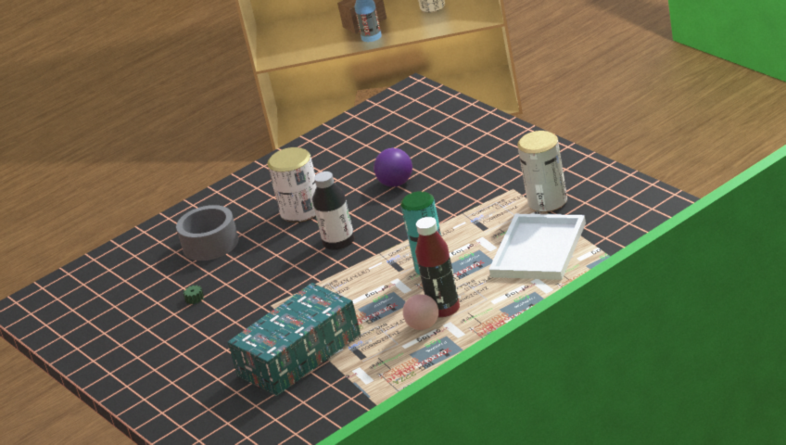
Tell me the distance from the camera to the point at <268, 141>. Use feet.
16.8 feet.
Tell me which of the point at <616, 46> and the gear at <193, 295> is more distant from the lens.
The more distant is the point at <616, 46>.
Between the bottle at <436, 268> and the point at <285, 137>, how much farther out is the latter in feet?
Roughly 6.9 feet farther from the camera.
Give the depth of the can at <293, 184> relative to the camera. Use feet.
Close to 11.0 feet.
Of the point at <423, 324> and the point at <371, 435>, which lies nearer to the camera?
Looks like the point at <371, 435>.
